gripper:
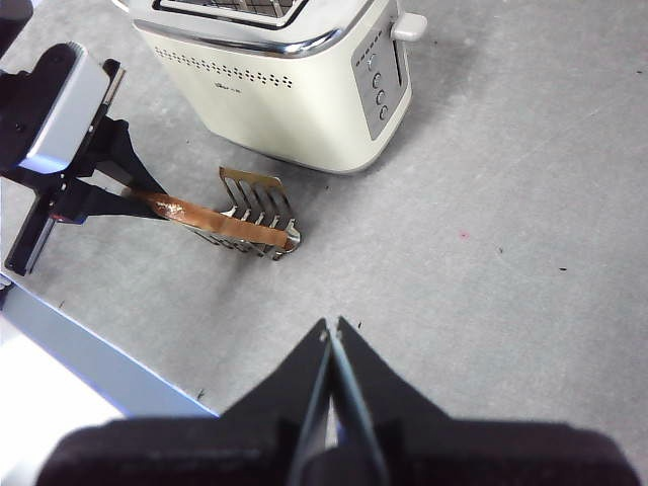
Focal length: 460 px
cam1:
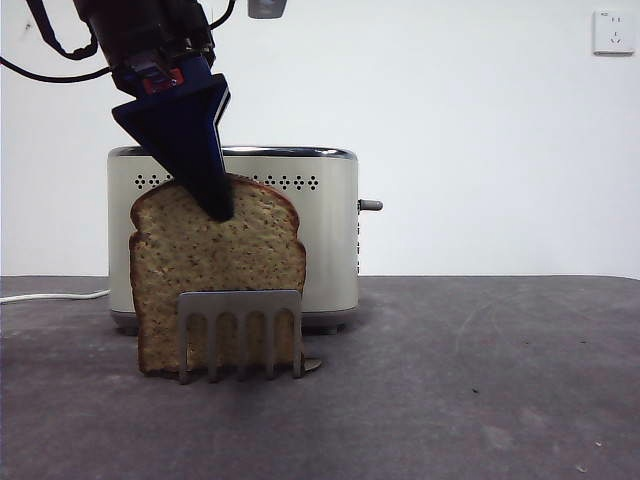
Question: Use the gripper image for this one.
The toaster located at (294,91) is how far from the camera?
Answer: 390 millimetres

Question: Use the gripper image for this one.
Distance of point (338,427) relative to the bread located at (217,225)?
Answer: 286 millimetres

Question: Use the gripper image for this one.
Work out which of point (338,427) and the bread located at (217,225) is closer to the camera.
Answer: point (338,427)

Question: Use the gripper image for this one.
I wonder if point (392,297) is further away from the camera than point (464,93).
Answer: no

